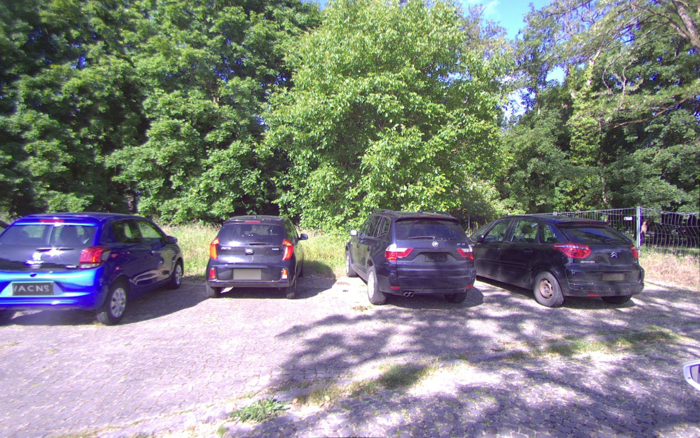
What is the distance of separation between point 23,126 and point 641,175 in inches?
1405

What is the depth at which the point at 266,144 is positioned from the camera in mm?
16420

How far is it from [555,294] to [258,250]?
536 cm

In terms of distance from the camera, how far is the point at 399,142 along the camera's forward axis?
1221 centimetres

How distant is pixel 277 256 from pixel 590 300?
6062 mm

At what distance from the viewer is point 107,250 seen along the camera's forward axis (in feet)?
16.0

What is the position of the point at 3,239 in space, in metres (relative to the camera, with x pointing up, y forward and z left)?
(-0.22, 4.51, 4.39)

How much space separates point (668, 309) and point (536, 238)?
259cm

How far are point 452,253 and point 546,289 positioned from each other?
2.15 metres

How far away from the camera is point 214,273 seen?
6201 millimetres

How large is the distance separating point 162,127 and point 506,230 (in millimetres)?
15075

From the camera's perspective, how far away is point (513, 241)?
7.53 metres

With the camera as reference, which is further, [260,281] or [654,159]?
[654,159]

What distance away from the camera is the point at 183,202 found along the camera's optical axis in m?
17.0

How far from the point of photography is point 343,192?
14692 mm

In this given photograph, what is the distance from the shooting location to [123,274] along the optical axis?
509 cm

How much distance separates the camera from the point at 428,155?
13918 millimetres

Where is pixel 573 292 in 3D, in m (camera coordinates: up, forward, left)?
(-1.18, 6.23, -3.83)

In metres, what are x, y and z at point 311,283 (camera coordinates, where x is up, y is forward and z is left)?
(-1.37, 8.23, 0.95)

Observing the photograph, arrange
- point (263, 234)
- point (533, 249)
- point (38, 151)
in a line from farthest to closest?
point (38, 151), point (533, 249), point (263, 234)

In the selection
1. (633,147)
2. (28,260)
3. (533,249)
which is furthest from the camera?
(633,147)

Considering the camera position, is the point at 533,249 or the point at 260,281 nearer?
the point at 260,281

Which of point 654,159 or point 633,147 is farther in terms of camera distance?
point 633,147
